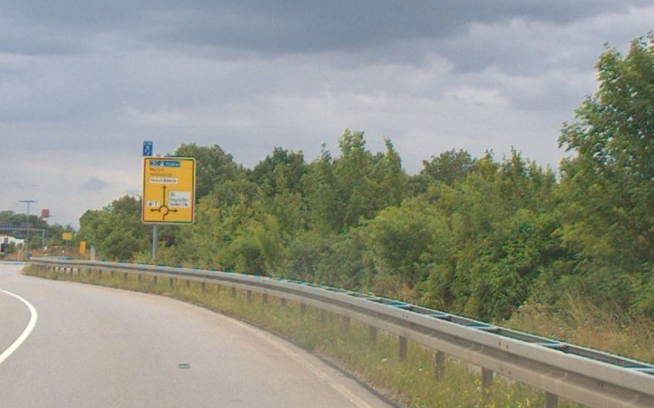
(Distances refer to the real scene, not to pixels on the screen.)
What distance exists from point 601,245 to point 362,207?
15755mm

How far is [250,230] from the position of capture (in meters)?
52.3

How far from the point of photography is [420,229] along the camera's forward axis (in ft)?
110

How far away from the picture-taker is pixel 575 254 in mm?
26003

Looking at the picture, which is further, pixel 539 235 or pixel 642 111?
pixel 539 235

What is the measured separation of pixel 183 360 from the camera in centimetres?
1670

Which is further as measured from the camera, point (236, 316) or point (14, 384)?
point (236, 316)

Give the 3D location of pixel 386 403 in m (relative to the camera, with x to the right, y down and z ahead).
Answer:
(0.55, 1.79, 12.66)

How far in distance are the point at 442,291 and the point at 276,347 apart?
1074 cm

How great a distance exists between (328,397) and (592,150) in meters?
11.9

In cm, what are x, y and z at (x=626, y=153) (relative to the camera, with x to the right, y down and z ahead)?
(469, -76, 2176)

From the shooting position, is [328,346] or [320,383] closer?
[320,383]

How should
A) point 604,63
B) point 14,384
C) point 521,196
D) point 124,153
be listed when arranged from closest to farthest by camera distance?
point 14,384, point 604,63, point 521,196, point 124,153

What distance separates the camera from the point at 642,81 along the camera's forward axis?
73.2 feet

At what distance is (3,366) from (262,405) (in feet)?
15.0

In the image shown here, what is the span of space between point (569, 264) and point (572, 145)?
2520 mm

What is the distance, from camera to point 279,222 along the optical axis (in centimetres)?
4896

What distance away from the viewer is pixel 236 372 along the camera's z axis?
50.2 ft

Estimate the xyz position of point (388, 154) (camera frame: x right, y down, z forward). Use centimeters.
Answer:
(176, -138, 3931)

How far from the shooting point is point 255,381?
14.5 metres

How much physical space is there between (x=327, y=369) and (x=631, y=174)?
10394 millimetres

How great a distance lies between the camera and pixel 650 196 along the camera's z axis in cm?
2268

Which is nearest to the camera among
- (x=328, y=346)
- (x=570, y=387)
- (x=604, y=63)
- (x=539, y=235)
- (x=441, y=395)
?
(x=570, y=387)
